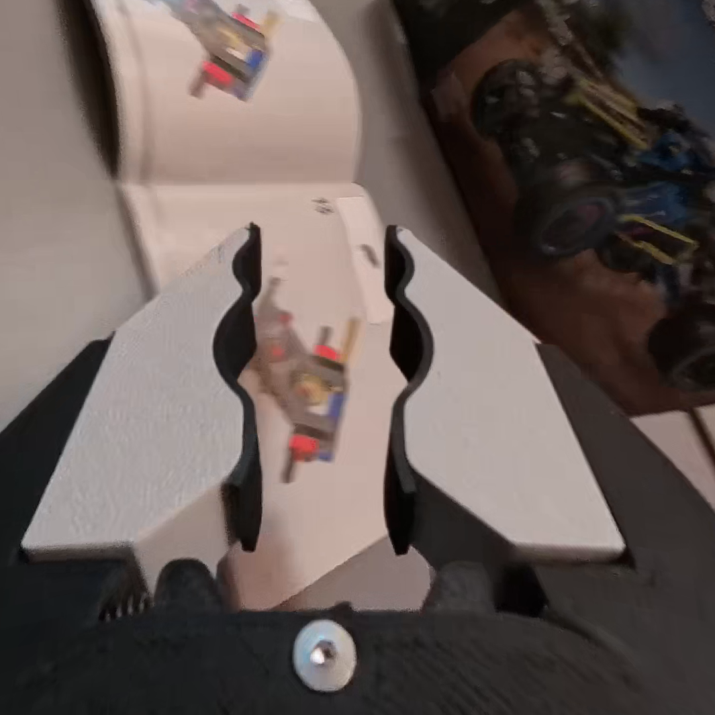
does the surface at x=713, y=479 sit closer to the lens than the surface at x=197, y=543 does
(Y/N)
N.

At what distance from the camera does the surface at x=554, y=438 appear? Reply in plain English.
The surface at x=554, y=438 lies at roughly 3.1 inches from the camera.

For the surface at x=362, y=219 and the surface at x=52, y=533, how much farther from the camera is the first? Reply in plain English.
The extra depth of the surface at x=362, y=219 over the surface at x=52, y=533 is 6.2 inches.

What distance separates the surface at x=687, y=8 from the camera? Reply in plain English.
The surface at x=687, y=8 is at a depth of 7.5 inches.

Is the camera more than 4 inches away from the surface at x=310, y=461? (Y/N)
Y.

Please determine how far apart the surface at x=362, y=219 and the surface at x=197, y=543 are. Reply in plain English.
Straight-line distance, the surface at x=362, y=219 to the surface at x=197, y=543: 6.8 inches.

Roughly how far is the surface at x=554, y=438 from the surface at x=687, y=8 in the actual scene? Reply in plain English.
Between the surface at x=554, y=438 and the surface at x=687, y=8, the distance is 8.0 inches.

